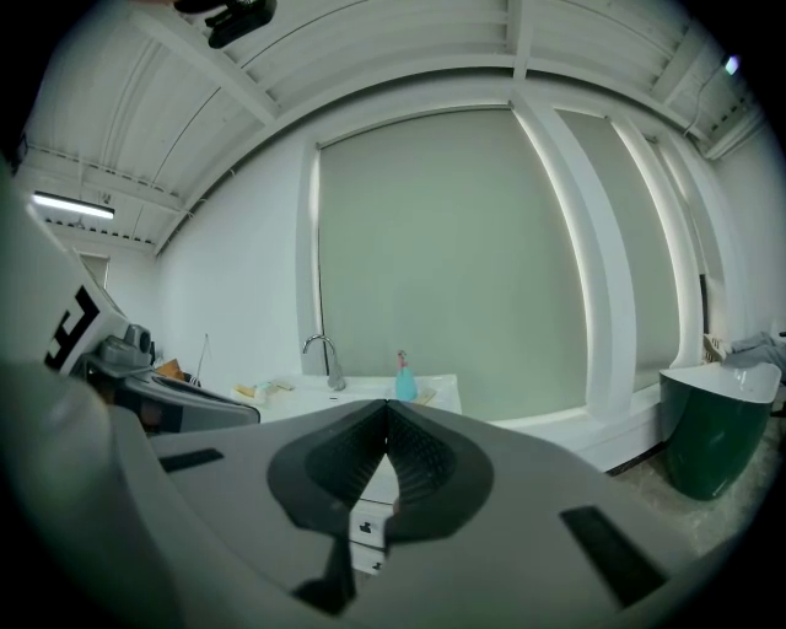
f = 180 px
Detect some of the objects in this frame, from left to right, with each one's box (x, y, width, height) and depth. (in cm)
silver faucet: [302, 334, 44, 57], 72.7 cm
blue spray bottle: [395, 350, 23, 52], 64.4 cm

